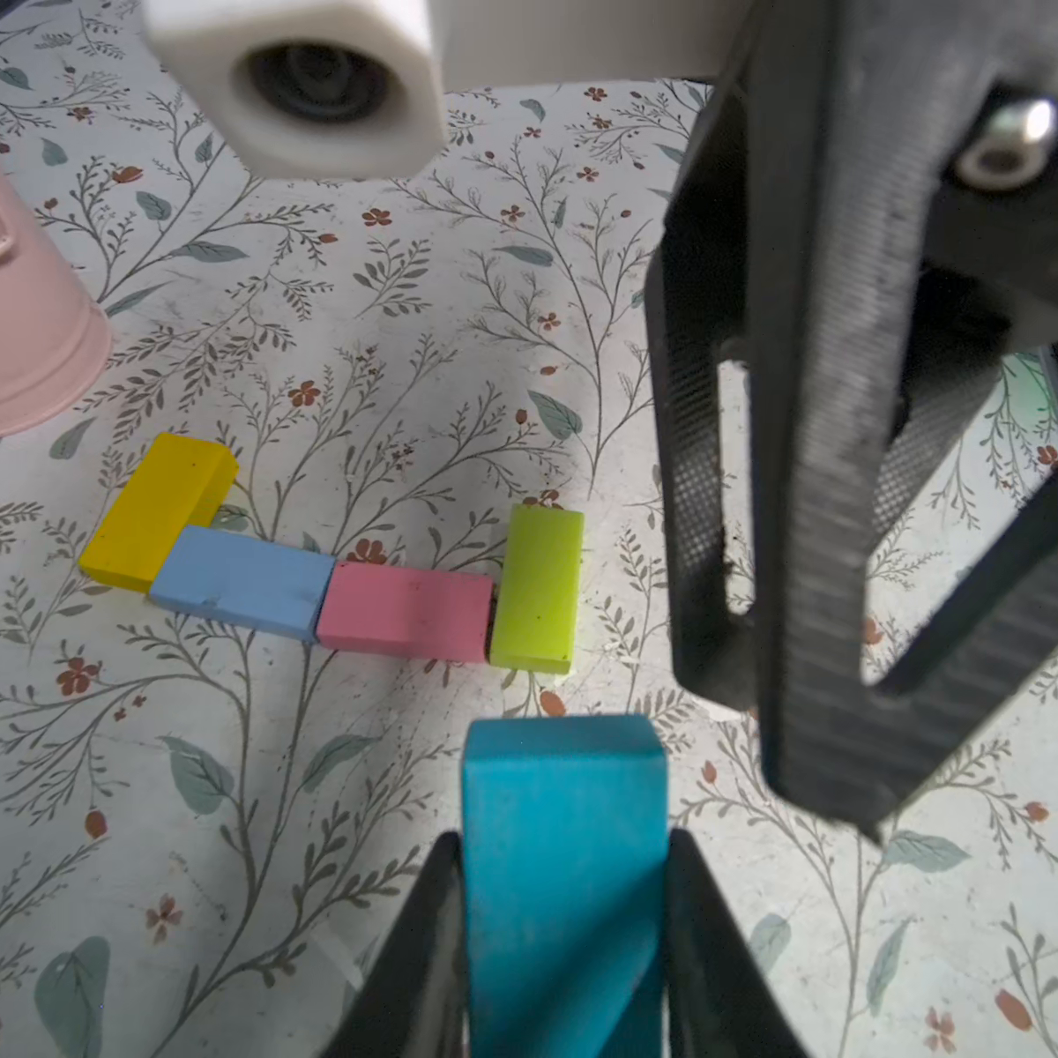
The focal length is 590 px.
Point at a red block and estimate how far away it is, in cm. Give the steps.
Location: (396, 611)
Edge pixels: (322, 604), (489, 620)
Size in pixels = √((489 − 322)² + (620 − 604)²) = 168 px
Actual size ≈ 6.1 cm
Depth = focal length × actual size / size in pixels = 590 × 6.1 / 168 = 21.4 cm
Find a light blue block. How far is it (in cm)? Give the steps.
Location: (566, 784)
Edge pixels: (465, 886), (662, 886)
Size in pixels = 662 − 465 = 197 px
Actual size ≈ 2.8 cm
Depth = focal length × actual size / size in pixels = 590 × 2.8 / 197 = 8.4 cm
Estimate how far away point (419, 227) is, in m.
0.347
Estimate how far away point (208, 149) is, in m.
0.367
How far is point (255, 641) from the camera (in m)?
0.224
